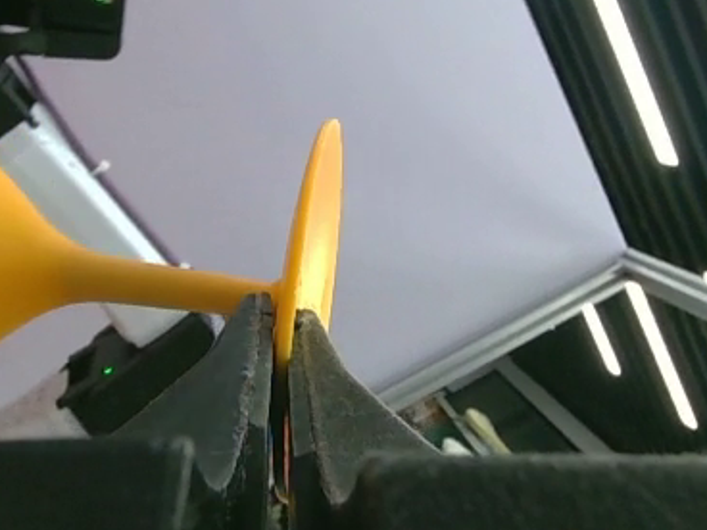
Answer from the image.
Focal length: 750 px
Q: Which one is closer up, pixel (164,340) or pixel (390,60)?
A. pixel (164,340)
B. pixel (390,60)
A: A
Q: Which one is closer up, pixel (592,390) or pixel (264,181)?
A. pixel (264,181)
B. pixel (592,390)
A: A
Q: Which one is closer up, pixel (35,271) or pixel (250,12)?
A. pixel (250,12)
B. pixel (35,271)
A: B
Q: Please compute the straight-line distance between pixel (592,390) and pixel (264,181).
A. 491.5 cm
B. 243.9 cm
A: A
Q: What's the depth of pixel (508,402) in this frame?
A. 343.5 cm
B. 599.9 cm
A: B
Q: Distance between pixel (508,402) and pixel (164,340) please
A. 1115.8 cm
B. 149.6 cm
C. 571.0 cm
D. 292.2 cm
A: C
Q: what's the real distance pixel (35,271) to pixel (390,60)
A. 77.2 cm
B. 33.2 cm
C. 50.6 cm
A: A
